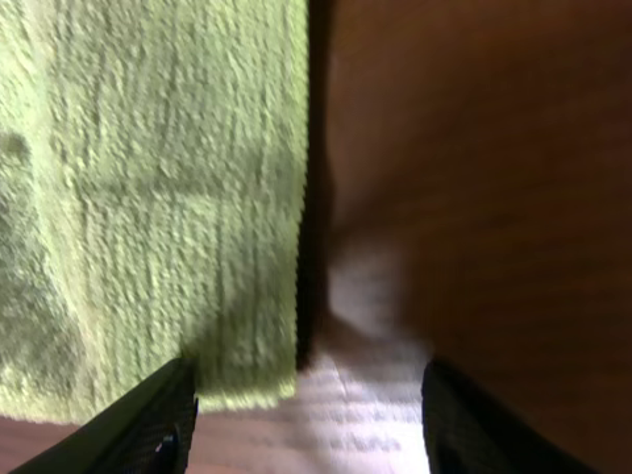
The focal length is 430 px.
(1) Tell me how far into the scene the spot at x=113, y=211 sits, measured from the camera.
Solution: 10.5 centimeters
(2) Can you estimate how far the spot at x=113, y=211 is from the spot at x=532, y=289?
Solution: 9.7 centimeters
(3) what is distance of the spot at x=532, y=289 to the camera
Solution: 8.5 centimeters
